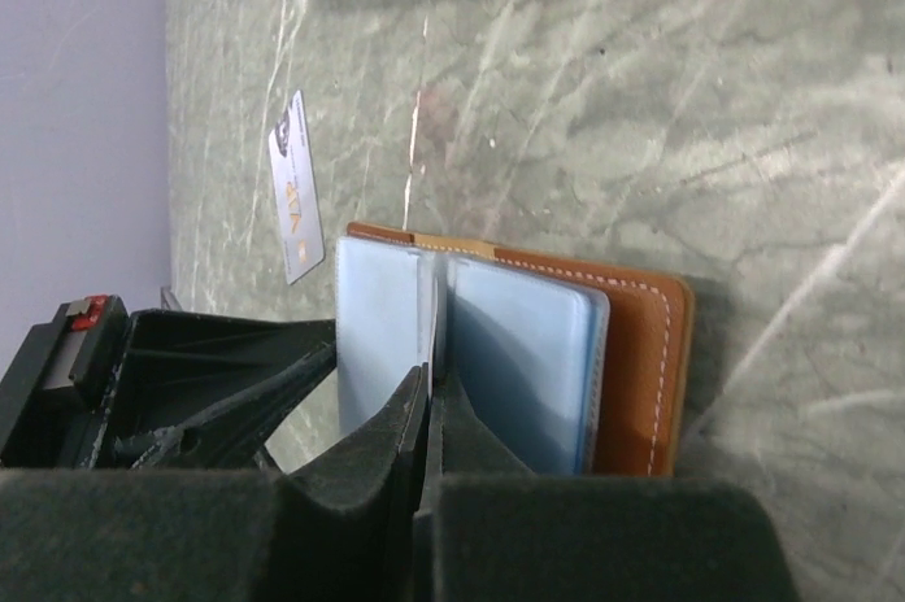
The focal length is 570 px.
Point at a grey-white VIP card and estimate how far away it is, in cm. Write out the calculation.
Pixel: (287, 142)
Edges: (285, 112), (306, 272)
Apparent size = sqrt((306 - 285)^2 + (272 - 112)^2) = 161 px
Physical size: about 8.4 cm
Depth = focal length * physical size / apparent size = 570 * 8.4 / 161 = 29.7 cm
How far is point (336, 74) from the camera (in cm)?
23.7
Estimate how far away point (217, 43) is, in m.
0.397
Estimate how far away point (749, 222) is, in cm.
10.0
